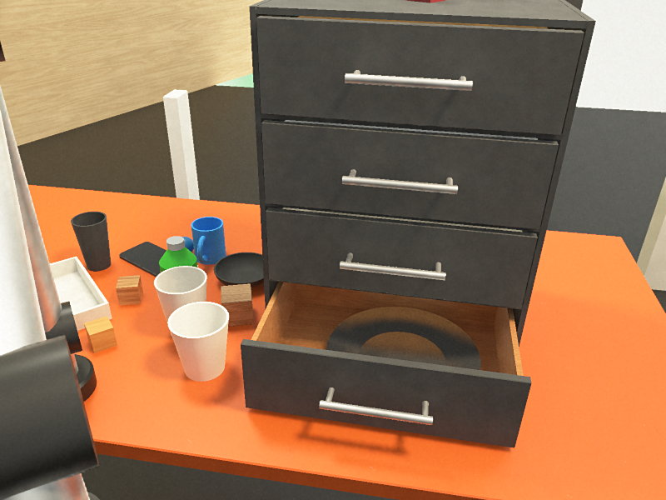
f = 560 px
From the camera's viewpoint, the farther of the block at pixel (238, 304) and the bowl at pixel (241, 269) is the bowl.
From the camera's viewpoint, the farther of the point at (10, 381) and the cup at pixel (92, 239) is the cup at pixel (92, 239).
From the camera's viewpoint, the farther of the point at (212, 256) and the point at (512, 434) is the point at (212, 256).
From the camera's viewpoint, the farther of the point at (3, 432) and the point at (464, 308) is the point at (464, 308).
